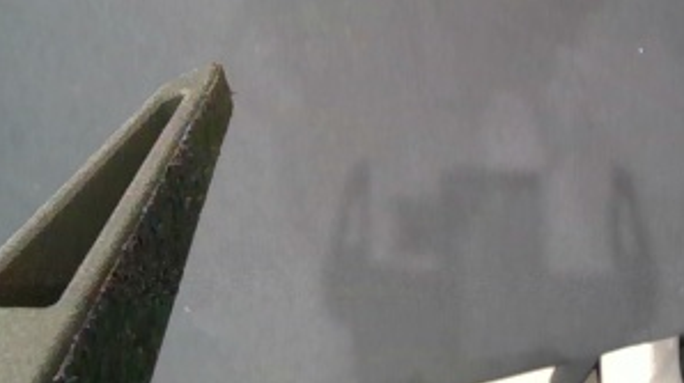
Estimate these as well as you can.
**Question:** What's the distance to point (182, 42) from the camera position?
**Answer:** 32.1 cm, roughly.

**Question:** what's the real distance point (574, 296) to point (118, 95)
**Answer:** Approximately 20.8 cm.

**Question:** how far is point (148, 118) from point (182, 42) in real life
**Answer:** Roughly 21.8 cm in a straight line.

